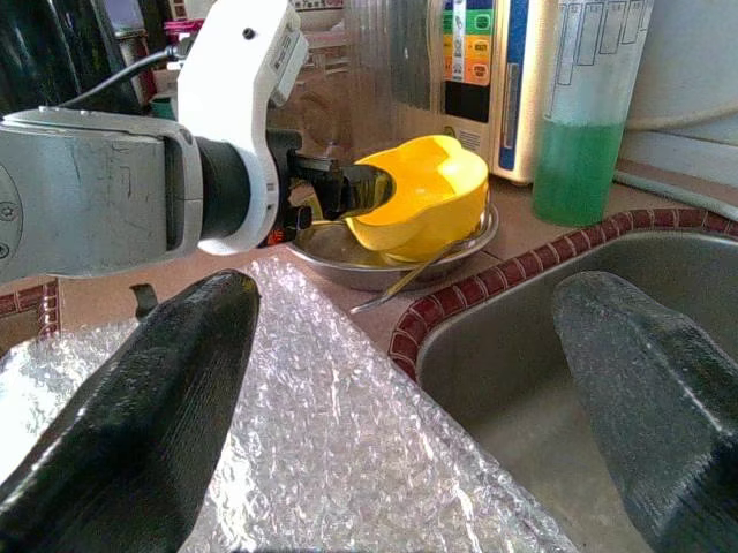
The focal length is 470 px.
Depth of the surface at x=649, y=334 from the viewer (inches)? around 2.8 inches
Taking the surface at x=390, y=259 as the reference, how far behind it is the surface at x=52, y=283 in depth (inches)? around 1.8 inches
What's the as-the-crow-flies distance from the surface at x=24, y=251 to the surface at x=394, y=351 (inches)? around 7.0 inches
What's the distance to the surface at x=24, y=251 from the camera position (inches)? around 5.4 inches
